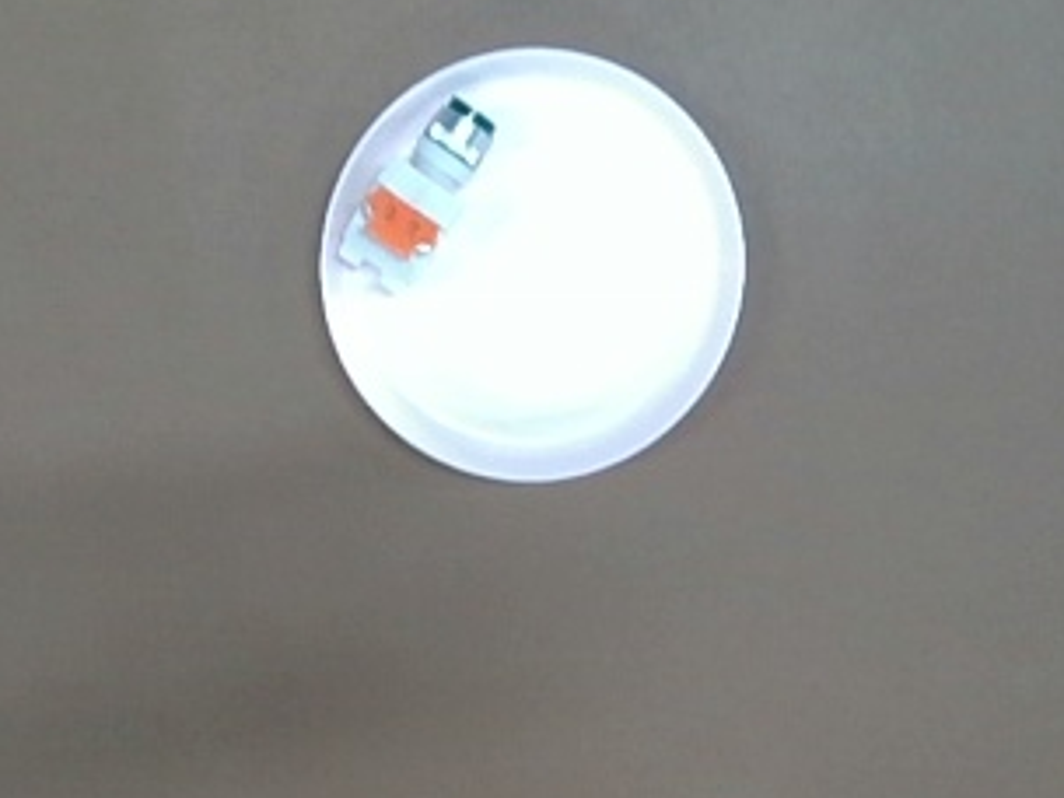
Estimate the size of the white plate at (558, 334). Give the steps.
Physical span ≈ 18.7 cm
Edge pixels: (381, 416), (685, 112)
Span in pixels = √((685 − 381)² + (416 − 112)²) = 430 px
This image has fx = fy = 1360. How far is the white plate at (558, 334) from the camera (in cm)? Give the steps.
Distance from the camera = focal length × physical span ÷ span in pixels = 1360 × 18.7 ÷ 430 = 59.1 cm
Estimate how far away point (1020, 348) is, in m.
0.61
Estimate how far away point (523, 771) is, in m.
0.66
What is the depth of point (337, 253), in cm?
59.3
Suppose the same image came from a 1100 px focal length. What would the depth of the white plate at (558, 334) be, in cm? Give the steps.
Distance from the camera = focal length × physical span ÷ span in pixels = 1100 × 18.7 ÷ 430 = 47.8 cm
